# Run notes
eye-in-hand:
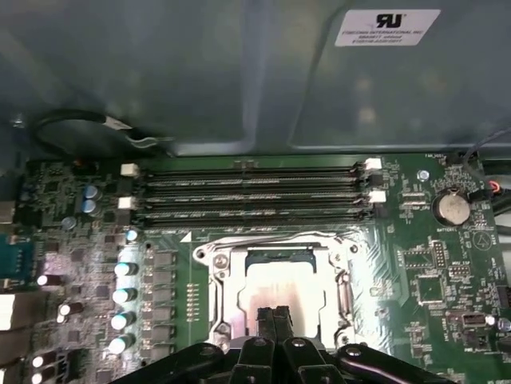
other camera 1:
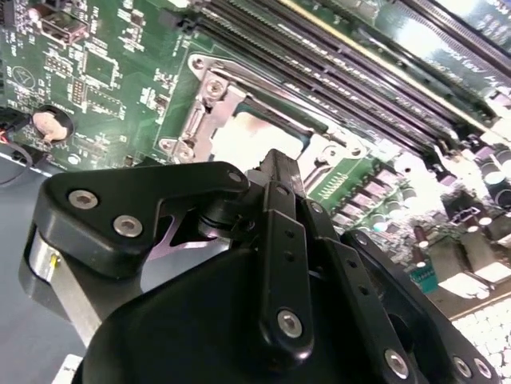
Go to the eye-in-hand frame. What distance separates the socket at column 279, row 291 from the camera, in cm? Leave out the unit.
18.4
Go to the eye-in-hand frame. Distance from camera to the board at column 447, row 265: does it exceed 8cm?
yes
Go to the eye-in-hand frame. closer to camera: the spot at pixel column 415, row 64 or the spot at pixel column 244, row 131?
spot at pixel column 415, row 64
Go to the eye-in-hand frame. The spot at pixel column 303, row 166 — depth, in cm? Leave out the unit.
20.9
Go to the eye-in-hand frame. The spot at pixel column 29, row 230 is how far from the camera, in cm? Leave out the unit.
19.4
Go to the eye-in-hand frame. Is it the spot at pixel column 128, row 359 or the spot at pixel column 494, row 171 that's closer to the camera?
spot at pixel column 128, row 359
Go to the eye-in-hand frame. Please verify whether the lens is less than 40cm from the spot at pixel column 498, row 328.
yes
